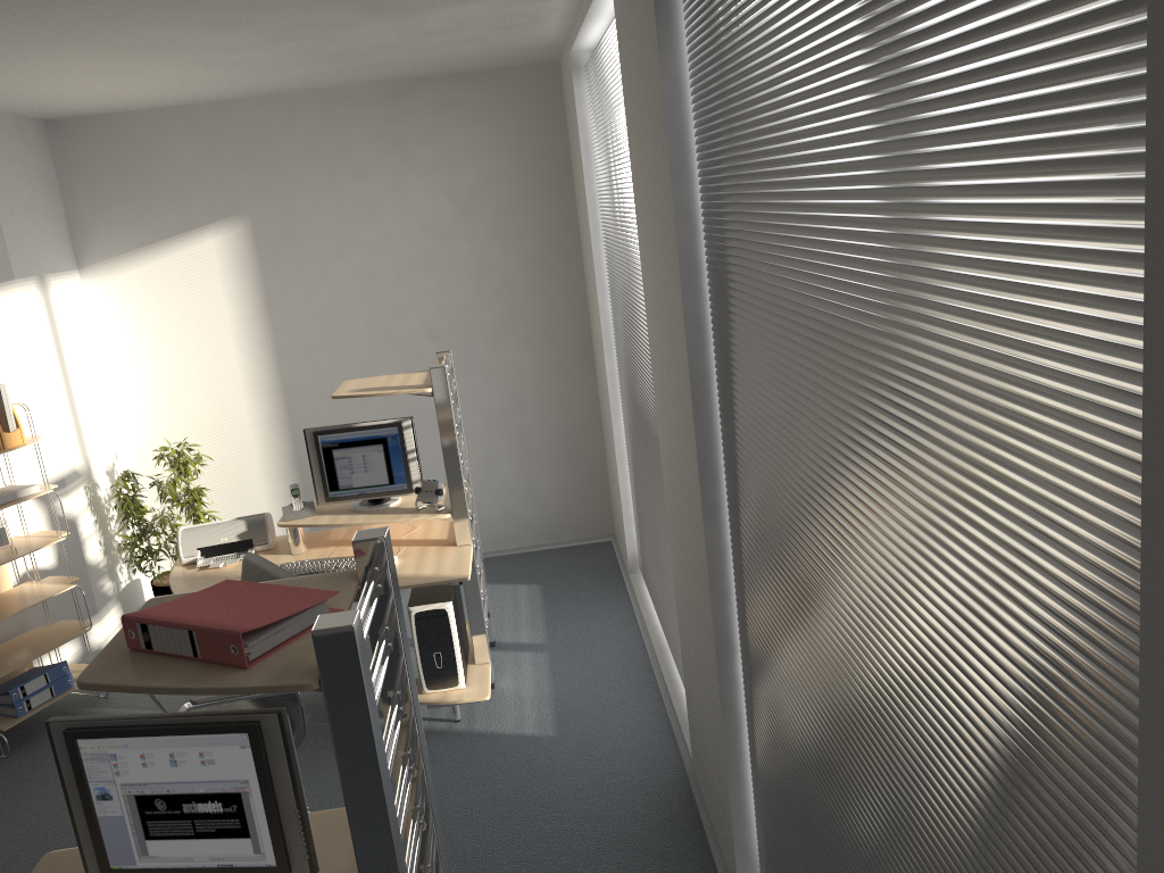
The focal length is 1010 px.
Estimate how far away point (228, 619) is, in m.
1.941
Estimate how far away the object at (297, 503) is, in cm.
482.4
